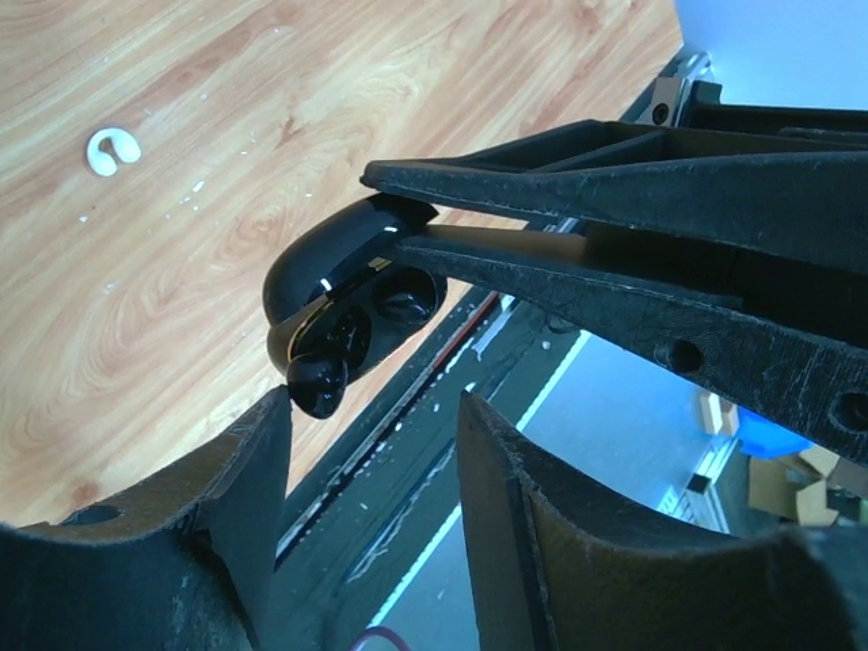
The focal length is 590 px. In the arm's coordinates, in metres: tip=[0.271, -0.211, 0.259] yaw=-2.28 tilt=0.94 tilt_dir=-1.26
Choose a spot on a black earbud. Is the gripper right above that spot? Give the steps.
Black earbud: at (316, 385)
Where the gripper would land: (128, 311)
Error right in the picture ≈ -0.017 m (measured parallel to the ground, though from here the point appears right of the landing spot)
Error up in the picture ≈ 0.006 m (measured parallel to the ground, though from here the point appears below the landing spot)
Picture right, in the arm's axes = (cos(yaw), sin(yaw)) = (cos(-2.28), sin(-2.28)) = (-0.651, -0.759)
Picture up, in the arm's axes = (-sin(yaw), cos(yaw)) = (0.759, -0.651)
Move = error right * picture right + error up * picture up = -0.017 * (-0.651, -0.759) + 0.006 * (0.759, -0.651) = (0.016, 0.009) m
Goal = tip + move = (0.271, -0.211) + (0.016, 0.009) = (0.287, -0.202) m
Distance to move = sqrt(0.016^2 + 0.009^2) = 0.018 m
Lined up (within 0.02 m)? 0.018 < 0.02, so yes
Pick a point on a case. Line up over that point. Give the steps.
Case: at (331, 257)
Where the gripper would land: (128, 311)
Error right in the picture ≈ -0.013 m (measured parallel to the ground, though from here the point appears right of the landing spot)
Error up in the picture ≈ 0.036 m
Picture right, in the arm's axes = (cos(yaw), sin(yaw)) = (cos(-2.28), sin(-2.28)) = (-0.651, -0.759)
Picture up, in the arm's axes = (-sin(yaw), cos(yaw)) = (0.759, -0.651)
Move = error right * picture right + error up * picture up = -0.013 * (-0.651, -0.759) + 0.036 * (0.759, -0.651) = (0.036, -0.014) m
Goal = tip + move = (0.271, -0.211) + (0.036, -0.014) = (0.307, -0.225) m
Distance to move = sqrt(0.036^2 + (-0.014)^2) = 0.039 m
Lined up before the move (within 0.02 m)? 0.039 >= 0.02, so no
